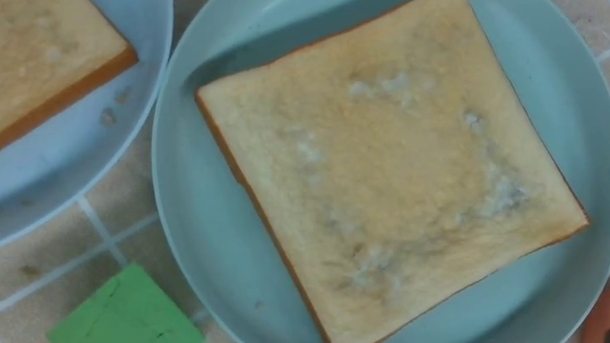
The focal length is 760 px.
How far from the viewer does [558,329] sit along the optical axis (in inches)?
11.21

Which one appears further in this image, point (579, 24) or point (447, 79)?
point (579, 24)

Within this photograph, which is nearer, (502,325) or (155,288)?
(155,288)

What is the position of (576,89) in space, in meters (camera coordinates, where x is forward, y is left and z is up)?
(0.315, -0.116, 0.035)

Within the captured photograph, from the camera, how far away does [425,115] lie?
29.5 centimetres

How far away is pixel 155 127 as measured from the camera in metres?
0.28

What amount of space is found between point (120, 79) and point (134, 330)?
3.89 inches

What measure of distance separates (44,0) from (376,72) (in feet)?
0.40

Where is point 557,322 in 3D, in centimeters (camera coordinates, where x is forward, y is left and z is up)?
(28.7, -9.8, -5.9)

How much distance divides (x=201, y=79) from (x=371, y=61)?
0.215 feet

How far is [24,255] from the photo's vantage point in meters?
0.28

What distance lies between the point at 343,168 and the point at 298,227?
2.8 cm

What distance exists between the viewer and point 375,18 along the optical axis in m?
0.30

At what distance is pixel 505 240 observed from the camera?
0.944ft

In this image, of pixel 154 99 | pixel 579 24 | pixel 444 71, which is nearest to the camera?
pixel 154 99

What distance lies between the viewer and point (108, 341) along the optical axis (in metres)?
0.25

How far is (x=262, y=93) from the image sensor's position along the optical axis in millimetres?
288

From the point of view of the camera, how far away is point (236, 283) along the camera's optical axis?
0.935 ft

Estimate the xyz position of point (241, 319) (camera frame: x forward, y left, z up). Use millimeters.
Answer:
(277, 23, -53)

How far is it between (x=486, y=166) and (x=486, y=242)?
0.03 m

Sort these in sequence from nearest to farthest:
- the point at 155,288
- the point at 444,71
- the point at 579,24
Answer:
the point at 155,288 → the point at 444,71 → the point at 579,24

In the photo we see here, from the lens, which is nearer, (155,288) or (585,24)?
(155,288)

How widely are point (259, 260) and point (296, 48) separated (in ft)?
0.27
